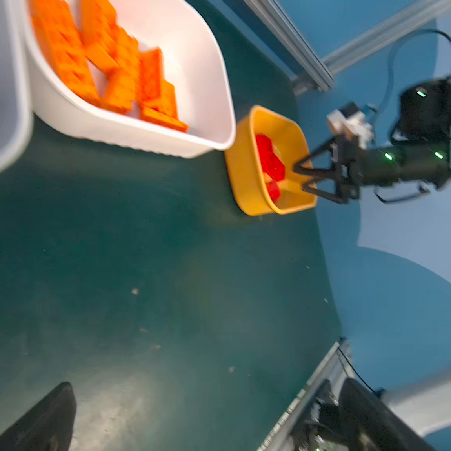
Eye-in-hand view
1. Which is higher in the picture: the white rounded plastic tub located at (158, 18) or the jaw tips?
the white rounded plastic tub located at (158, 18)
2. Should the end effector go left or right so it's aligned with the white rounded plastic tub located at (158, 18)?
left
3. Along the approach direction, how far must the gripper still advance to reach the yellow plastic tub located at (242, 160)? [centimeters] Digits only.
34.0
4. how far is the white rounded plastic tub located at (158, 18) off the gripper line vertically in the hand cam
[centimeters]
15.9 up
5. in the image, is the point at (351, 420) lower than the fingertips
yes
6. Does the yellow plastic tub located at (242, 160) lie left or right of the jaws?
right
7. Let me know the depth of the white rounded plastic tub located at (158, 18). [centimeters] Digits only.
32.1
